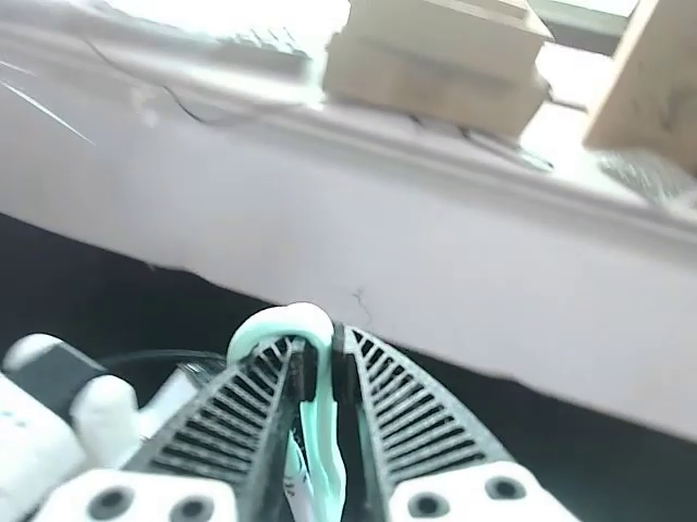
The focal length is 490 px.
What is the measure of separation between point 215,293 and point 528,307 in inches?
14.18

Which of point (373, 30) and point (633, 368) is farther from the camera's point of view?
point (633, 368)

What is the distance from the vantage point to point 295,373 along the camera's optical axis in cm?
12.3

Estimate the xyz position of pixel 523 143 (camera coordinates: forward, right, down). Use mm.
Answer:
(402, 133, -97)

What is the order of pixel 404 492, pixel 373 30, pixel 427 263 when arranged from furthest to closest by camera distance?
1. pixel 427 263
2. pixel 373 30
3. pixel 404 492

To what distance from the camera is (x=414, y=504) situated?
7.5cm

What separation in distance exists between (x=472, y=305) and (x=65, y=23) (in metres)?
0.436

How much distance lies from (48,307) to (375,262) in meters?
0.371

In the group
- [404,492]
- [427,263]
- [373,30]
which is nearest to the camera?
[404,492]

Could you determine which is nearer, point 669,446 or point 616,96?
point 616,96

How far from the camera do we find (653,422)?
0.496 metres

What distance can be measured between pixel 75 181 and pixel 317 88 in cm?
31.4

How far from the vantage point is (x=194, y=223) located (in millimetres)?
526

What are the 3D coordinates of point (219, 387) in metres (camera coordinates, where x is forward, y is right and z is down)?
(0.106, -0.030, 0.027)

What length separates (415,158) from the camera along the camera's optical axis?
0.394 metres

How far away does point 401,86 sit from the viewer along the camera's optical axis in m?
0.386

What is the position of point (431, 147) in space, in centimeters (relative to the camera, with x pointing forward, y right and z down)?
(38.1, 5.5, -8.8)

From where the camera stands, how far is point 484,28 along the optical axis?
348 millimetres

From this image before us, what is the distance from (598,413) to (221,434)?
0.565 meters

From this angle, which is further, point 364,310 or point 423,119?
point 364,310

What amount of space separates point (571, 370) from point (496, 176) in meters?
0.229

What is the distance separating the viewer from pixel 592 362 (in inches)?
18.74

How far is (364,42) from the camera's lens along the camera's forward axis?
36.7 centimetres
